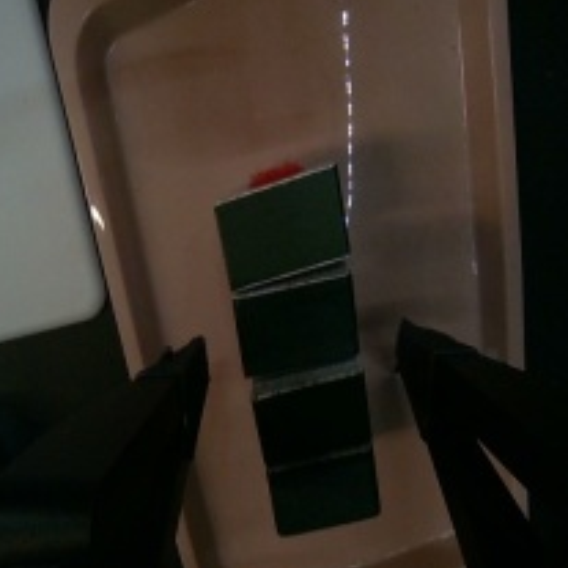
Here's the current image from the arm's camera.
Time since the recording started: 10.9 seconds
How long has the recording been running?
The recording has been running for 10.9 seconds.
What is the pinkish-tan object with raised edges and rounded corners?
A shallow tray.
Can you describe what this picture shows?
A dimly lit view of a gripper's two black fingers on either side of a row of dark green block-like objects in a pinkish tray, with a bit of red at the far end.
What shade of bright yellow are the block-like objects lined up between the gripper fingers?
They're dark green, not yellow.
Camera-to-pixel x=58, y=305 range? Answer in centimeters. Use a full sentence.
The distance between the camera and pixel x=58, y=305 comes out to 17.6 cm.
